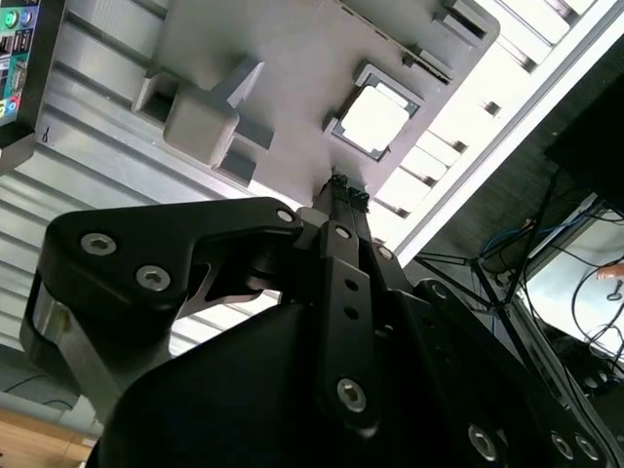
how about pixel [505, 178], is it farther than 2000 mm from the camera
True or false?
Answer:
False.
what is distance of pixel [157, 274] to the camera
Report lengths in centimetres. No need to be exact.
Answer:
The camera is 7 cm from pixel [157, 274].
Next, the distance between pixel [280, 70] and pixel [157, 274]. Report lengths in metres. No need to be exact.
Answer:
approx 0.26 m
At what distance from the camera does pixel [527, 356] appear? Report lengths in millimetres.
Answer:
It's about 989 mm away.
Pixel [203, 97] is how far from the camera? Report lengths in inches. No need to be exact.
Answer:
Roughly 7 in.
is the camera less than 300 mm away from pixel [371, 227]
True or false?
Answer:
False.
